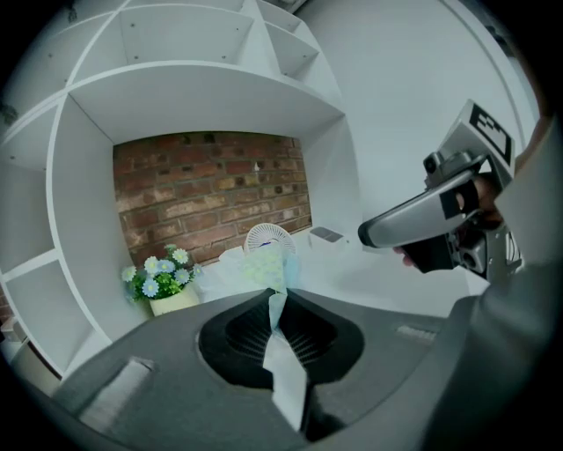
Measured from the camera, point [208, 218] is 43.4 centimeters away.
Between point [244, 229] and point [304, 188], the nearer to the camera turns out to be point [244, 229].
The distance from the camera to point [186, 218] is 39.3 centimeters.
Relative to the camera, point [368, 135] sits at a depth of 33.5 centimeters.
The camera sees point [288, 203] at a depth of 62.8 centimeters.
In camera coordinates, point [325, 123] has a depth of 42.5 centimeters.
